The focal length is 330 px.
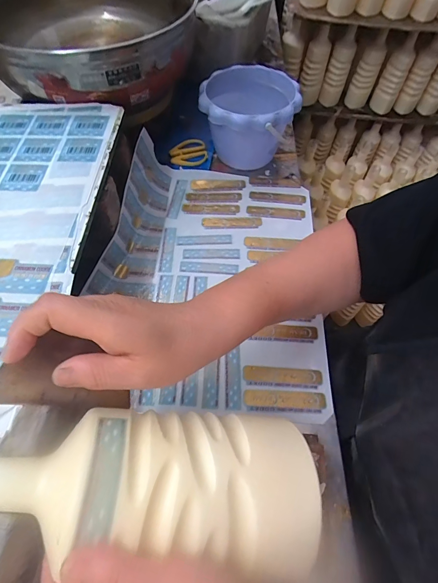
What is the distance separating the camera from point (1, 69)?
1.432 ft

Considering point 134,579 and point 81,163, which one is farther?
point 81,163

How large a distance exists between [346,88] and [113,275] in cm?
118.4

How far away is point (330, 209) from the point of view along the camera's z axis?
3.539 feet

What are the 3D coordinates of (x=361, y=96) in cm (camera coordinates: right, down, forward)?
(50.6, -69.4, 116.4)

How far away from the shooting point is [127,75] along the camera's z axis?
42.3cm

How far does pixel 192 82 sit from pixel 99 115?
0.263 metres

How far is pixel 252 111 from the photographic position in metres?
0.577

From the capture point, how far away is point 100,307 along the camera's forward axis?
0.688 ft

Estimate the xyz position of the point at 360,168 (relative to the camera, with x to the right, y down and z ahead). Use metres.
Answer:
(0.472, -0.411, 1.094)

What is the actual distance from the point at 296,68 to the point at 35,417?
1.258 metres

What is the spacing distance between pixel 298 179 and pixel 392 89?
0.854 meters

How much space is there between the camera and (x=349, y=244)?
0.316 m

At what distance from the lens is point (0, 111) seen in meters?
0.437

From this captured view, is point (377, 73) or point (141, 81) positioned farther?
point (377, 73)

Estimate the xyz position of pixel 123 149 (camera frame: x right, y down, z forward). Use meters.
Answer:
(-0.129, -0.192, 0.443)

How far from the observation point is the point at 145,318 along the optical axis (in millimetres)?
218

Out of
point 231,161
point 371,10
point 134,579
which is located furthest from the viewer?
point 371,10

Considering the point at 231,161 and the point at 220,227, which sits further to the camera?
the point at 231,161

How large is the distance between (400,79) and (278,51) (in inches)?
20.69

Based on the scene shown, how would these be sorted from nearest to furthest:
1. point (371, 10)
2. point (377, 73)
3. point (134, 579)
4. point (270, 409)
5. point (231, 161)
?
point (134, 579) < point (270, 409) < point (231, 161) < point (371, 10) < point (377, 73)

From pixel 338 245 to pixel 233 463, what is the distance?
21.5cm

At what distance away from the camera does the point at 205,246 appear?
0.488 m
